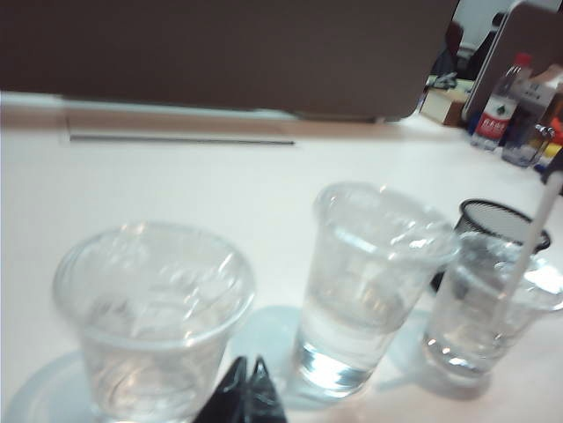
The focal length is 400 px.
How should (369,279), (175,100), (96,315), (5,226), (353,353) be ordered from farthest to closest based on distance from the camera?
(175,100)
(5,226)
(353,353)
(369,279)
(96,315)

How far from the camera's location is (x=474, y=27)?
276.5cm

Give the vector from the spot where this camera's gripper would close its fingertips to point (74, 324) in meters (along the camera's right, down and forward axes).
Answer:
(-0.081, 0.009, 0.075)

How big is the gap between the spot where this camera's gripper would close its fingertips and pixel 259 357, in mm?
219

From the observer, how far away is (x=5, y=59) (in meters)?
0.596

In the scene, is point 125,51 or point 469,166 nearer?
point 125,51

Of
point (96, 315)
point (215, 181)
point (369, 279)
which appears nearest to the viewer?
point (96, 315)

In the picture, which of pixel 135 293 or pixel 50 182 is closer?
pixel 135 293

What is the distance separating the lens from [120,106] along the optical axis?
0.727m

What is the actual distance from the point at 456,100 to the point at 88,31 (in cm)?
92.3

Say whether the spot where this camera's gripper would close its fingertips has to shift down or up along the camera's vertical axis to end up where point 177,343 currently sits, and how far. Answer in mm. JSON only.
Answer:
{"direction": "down", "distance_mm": 19}

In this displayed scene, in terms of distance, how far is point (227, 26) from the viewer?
0.706 m

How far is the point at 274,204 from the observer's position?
545mm

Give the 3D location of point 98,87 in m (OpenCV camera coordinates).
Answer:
(-0.322, -0.210, 0.677)

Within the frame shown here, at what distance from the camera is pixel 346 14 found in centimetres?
78.6

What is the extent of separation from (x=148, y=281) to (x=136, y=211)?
0.926 feet

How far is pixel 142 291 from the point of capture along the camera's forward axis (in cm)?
19.4

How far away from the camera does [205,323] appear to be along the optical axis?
188 mm

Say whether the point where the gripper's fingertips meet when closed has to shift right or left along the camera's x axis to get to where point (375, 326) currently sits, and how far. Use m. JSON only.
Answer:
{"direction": "right", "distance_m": 0.066}

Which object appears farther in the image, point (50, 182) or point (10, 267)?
point (50, 182)

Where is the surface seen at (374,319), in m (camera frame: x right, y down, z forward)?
(0.055, 0.069, 0.258)

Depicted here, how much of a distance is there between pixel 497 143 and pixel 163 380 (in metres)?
1.028

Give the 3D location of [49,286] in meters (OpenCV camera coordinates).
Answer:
(-0.202, 0.063, 0.339)

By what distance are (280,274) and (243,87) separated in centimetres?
49.0

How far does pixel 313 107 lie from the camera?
89.1 cm

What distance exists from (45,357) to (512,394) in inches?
14.84

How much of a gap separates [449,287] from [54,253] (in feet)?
1.163
